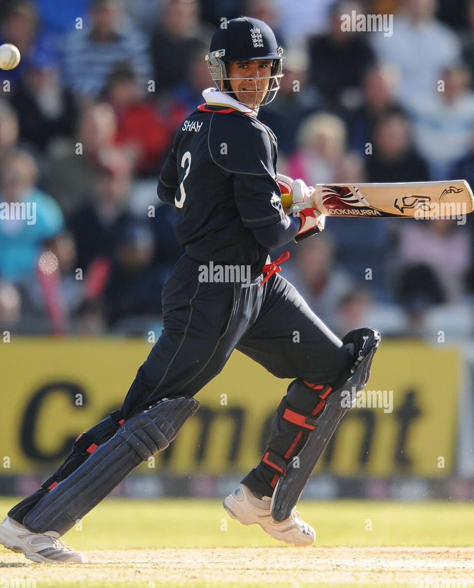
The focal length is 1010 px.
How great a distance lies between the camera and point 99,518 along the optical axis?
7280mm

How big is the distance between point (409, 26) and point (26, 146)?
13.9 feet

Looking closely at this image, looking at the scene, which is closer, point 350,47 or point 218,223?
point 218,223

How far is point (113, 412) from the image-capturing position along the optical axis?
189 inches

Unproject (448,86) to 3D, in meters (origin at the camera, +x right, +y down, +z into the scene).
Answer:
(2.18, -2.14, 10.43)

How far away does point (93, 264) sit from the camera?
30.8ft

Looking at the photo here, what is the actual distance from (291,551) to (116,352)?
126 inches

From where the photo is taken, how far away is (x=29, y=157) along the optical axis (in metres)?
9.96

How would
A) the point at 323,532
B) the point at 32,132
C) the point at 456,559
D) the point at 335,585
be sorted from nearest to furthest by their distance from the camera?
the point at 335,585 → the point at 456,559 → the point at 323,532 → the point at 32,132

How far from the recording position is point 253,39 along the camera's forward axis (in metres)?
4.72

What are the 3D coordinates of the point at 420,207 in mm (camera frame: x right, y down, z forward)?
(909, -431, 5029)

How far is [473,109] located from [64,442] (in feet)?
17.9

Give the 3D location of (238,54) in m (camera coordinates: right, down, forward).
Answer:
(0.01, -1.12, 4.71)

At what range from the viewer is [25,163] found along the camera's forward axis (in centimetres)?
960

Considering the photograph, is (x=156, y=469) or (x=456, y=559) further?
(x=156, y=469)

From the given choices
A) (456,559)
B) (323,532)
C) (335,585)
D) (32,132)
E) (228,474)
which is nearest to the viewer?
(335,585)

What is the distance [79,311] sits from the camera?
9.22 metres

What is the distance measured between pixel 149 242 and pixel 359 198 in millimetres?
4497

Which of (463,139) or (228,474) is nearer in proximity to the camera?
(228,474)

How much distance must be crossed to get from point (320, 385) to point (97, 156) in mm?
5331

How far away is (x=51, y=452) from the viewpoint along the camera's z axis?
8.07 metres

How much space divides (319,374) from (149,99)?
5902mm

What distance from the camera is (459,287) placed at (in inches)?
383
